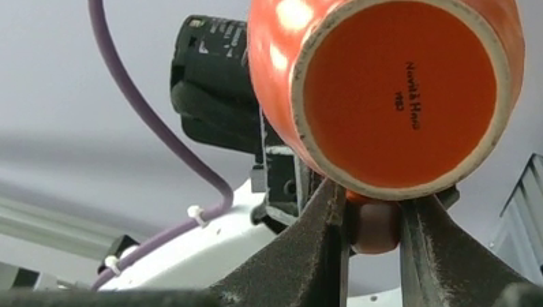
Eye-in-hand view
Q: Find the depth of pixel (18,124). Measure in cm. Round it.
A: The camera is 79 cm from pixel (18,124).
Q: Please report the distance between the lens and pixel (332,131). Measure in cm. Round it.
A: Estimated at 10 cm.
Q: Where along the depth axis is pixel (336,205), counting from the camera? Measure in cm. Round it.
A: 12 cm, roughly.
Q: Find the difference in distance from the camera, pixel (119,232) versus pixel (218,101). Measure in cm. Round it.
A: My estimate is 51 cm.
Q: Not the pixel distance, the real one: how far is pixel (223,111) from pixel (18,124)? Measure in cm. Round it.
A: approx 54 cm
